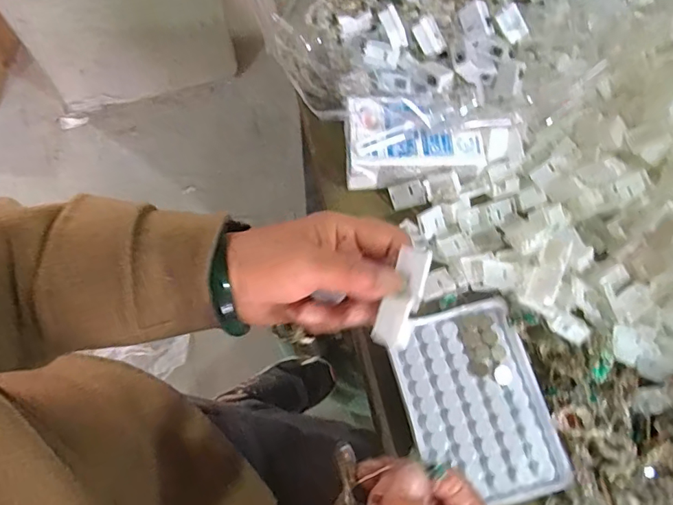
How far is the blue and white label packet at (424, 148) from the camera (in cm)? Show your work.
Endpoints: (347, 156), (515, 147)
Physical size ~ 13.6 cm
Size in pixels = sqrt((515 - 347)**2 + (156 - 147)**2) = 168 px
Focal length ~ 480 px
Depth = focal length * physical size / size in pixels = 480 * 13.6 / 168 = 38.9 cm
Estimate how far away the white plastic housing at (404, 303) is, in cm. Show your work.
Endpoints: (418, 247), (386, 347)
Physical size ~ 5.8 cm
Size in pixels = sqrt((418 - 386)**2 + (347 - 247)**2) = 105 px
Depth = focal length * physical size / size in pixels = 480 * 5.8 / 105 = 26.5 cm
